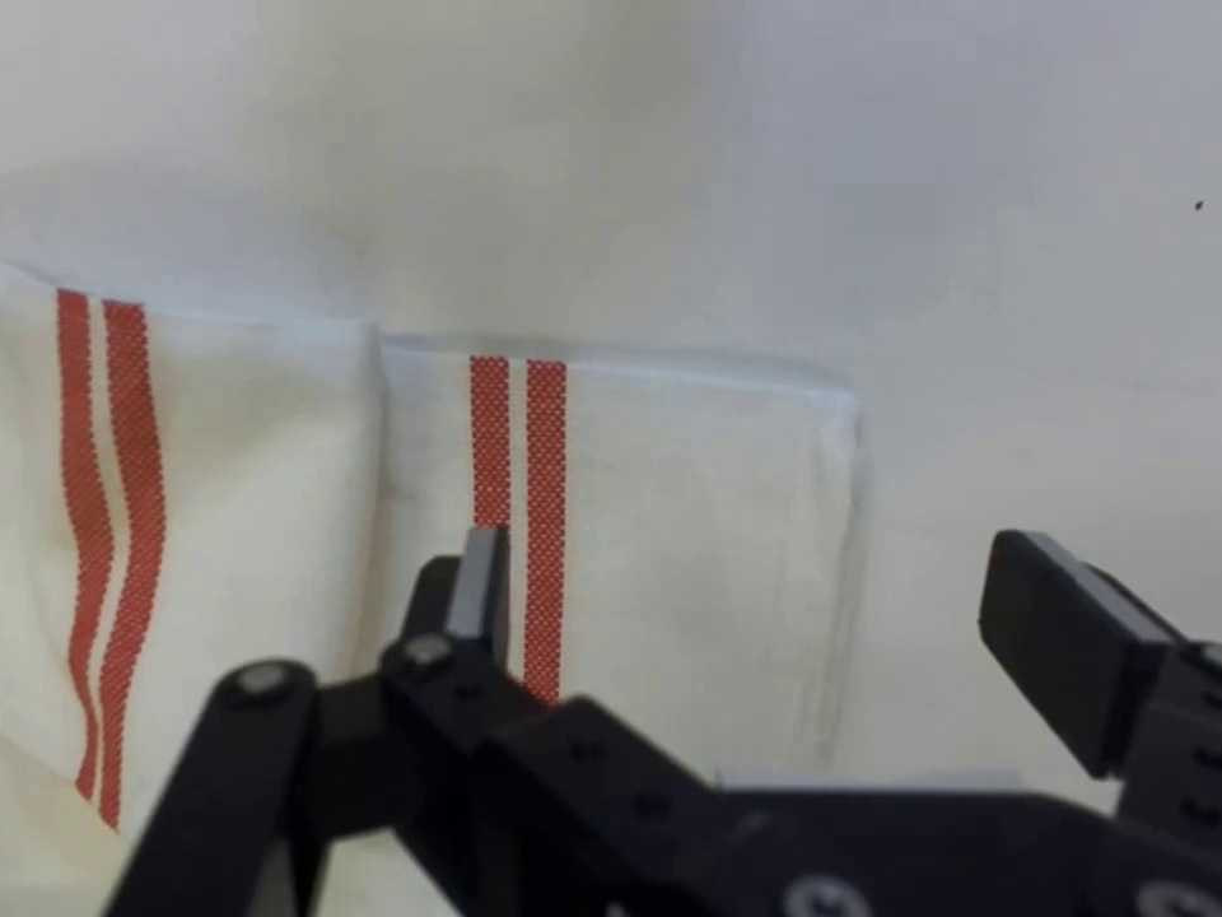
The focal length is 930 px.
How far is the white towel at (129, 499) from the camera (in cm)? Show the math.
True size: about 13.4 cm
Edges: (96, 807), (150, 309)
Size in pixels = sqrt((150 - 96)^2 + (807 - 309)^2) = 501 px
Depth = focal length * true size / size in pixels = 930 * 13.4 / 501 = 24.9 cm
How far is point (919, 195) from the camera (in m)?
0.21
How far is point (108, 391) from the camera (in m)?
0.24
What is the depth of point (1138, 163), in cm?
20.0
